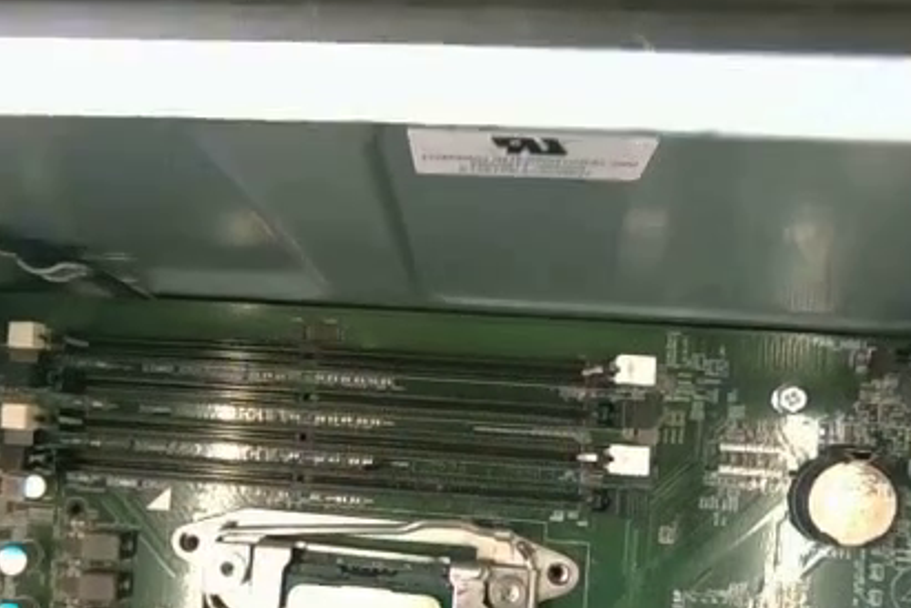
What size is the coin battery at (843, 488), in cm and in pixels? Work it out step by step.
Real size: about 2.3 cm
Edge pixels: (843, 451), (843, 549)
Size in pixels = 549 - 451 = 98 px
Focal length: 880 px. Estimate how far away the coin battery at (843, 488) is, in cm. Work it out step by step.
Distance = focal length * real size / size in pixels = 880 * 2.3 / 98 = 20.7 cm
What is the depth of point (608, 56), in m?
0.073
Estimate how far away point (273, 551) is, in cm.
22.2
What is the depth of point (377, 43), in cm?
7.5
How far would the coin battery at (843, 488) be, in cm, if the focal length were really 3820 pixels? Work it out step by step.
Distance = focal length * real size / size in pixels = 3820 * 2.3 / 98 = 89.7 cm
